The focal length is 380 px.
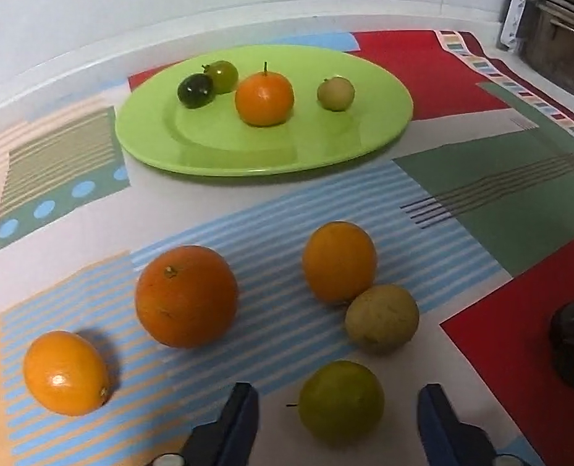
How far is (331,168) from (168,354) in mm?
142

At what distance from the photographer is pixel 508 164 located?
9.44 inches

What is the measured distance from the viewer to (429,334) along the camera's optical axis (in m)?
0.146

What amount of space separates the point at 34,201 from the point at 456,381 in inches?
10.80

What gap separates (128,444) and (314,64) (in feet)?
1.037

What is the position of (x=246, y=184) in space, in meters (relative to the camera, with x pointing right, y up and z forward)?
(-0.023, 0.028, 0.217)

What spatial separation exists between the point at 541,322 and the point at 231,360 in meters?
0.144

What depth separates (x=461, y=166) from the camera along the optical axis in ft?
0.766

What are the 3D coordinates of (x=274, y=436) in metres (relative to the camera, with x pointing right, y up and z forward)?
(-0.006, -0.071, 0.120)

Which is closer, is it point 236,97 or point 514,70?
point 236,97

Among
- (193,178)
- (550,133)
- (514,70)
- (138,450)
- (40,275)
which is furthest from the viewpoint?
(514,70)

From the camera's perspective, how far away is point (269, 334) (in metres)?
0.150

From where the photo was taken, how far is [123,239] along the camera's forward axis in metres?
0.191

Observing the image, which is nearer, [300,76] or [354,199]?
[354,199]

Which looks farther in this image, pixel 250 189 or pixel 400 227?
pixel 250 189

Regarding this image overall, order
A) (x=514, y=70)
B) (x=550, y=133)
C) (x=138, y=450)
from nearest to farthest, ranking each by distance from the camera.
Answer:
(x=138, y=450), (x=550, y=133), (x=514, y=70)

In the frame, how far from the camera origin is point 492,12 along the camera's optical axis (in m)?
0.451

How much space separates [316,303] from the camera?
0.159 metres

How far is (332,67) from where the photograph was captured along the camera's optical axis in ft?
1.028

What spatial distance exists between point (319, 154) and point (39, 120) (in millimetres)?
266

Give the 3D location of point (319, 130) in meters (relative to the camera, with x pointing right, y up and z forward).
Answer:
(0.020, 0.070, 0.250)

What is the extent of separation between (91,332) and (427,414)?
0.143m

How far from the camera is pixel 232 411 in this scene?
0.297 ft
